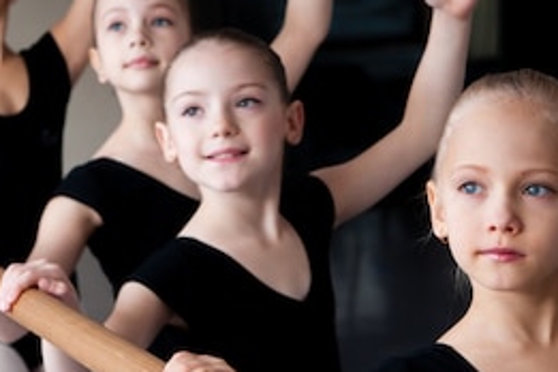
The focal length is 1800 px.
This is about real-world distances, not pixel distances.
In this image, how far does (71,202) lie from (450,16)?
0.58 meters

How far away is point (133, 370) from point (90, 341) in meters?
0.13

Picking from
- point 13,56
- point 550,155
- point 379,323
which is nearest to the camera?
point 550,155

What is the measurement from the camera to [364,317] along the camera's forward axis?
6611 millimetres

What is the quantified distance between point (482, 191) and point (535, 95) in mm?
115

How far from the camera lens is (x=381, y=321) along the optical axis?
6518 mm

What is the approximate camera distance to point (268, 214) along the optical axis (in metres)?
2.28

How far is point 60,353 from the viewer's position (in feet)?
6.66

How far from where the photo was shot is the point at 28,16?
967 cm

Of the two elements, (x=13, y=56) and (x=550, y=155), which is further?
(x=13, y=56)

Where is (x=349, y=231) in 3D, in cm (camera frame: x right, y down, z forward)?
(35, 23, 899)

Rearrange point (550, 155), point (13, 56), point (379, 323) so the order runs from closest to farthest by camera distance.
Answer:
point (550, 155), point (13, 56), point (379, 323)

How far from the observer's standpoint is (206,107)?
2.21 meters

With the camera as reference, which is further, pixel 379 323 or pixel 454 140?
pixel 379 323

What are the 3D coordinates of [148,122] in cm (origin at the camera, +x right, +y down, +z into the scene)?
(-19, -9, 258)

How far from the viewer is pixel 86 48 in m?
3.17

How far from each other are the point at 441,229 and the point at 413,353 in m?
0.13

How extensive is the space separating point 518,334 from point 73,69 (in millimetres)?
1615

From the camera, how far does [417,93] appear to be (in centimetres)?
254

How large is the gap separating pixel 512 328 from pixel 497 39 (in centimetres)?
815

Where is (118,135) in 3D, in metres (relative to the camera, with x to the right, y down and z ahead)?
(-0.23, -0.07, 2.59)

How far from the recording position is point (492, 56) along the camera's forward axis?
9.75 metres
